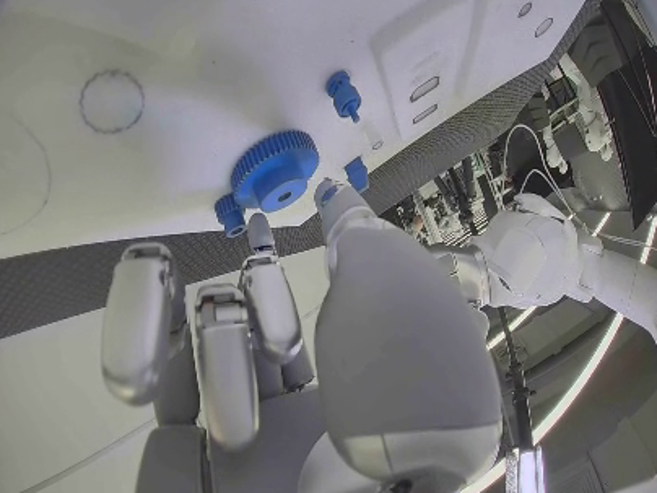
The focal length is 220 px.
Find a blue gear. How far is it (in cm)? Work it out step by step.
Pixel: (275, 171)
Edges: (234, 193), (317, 151)
Span in the image = sqrt((317 - 234)^2 + (193 - 151)^2) = 93 px
Physical span: about 5.6 cm
Distance from the camera = focal length * physical span / span in the image = 220 * 5.6 / 93 = 13.2 cm
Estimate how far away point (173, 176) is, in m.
0.099
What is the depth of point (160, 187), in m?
0.100
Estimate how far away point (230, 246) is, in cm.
26.3
